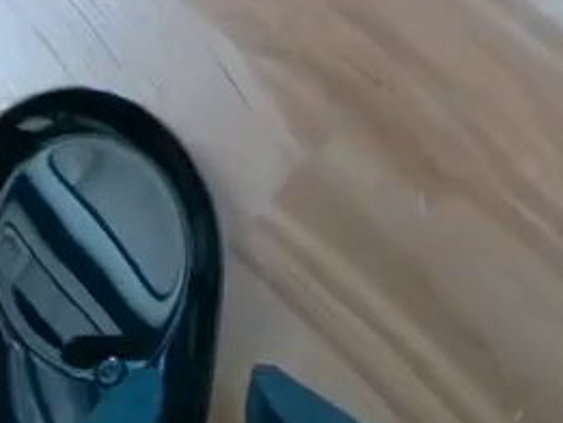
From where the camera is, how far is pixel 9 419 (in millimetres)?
100

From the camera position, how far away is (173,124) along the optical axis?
120 millimetres

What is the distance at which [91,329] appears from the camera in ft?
0.333

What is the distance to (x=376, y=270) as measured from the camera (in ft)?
0.379

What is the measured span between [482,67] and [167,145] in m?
0.051

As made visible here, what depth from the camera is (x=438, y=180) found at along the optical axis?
0.383ft

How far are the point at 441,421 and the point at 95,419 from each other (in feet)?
0.190

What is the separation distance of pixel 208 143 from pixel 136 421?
0.055 metres

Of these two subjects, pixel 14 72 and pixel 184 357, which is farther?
pixel 14 72

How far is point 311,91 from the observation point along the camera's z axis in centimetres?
12.0

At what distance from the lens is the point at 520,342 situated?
11.3 centimetres

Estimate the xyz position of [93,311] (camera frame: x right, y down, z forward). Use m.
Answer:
(-0.028, 0.015, 0.102)

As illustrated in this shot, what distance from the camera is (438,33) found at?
0.393 ft

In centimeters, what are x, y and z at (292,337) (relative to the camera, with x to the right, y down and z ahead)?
(0.1, 2.1, 11.5)

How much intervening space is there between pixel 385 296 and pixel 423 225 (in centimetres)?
1.3
